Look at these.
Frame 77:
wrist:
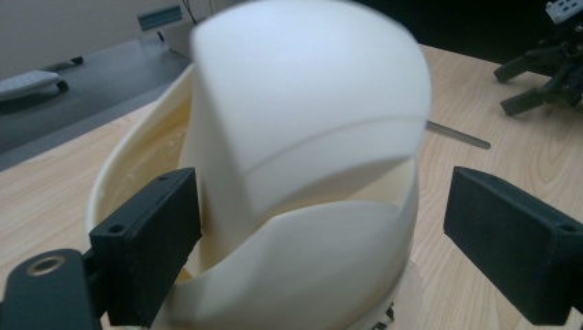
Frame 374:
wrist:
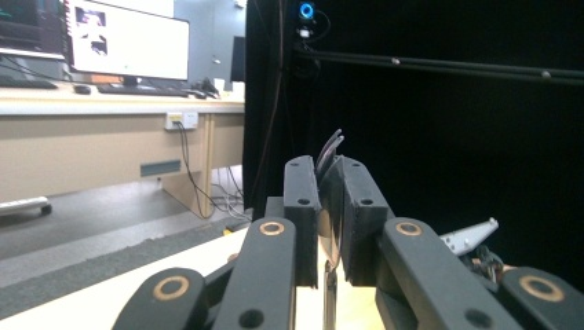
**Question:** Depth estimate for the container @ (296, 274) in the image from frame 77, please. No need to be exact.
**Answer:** Around 3 inches

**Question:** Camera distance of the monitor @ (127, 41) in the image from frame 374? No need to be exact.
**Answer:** Around 63 inches

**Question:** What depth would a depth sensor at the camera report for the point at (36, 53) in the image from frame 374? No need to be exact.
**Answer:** Around 54 inches

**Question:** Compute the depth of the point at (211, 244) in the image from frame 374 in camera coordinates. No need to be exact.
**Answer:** Around 24 inches

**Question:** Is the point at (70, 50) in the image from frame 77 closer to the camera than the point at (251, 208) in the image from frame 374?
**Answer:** Yes

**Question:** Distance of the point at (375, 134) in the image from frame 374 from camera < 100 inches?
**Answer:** Yes

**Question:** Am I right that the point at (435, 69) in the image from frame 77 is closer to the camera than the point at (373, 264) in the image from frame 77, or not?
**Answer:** No

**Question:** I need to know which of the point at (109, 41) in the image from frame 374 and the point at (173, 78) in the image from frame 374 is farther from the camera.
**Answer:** The point at (173, 78) in the image from frame 374

